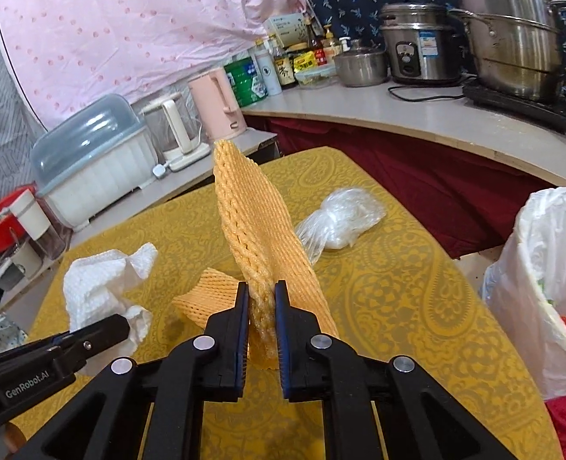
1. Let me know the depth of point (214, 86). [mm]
~730 millimeters.
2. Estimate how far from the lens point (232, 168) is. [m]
~0.150 meters.
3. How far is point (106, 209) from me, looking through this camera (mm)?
~694 millimeters.
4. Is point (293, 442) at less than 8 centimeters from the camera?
Nope.
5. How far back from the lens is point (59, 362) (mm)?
~78 millimeters.
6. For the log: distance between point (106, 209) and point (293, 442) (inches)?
~31.7 inches.
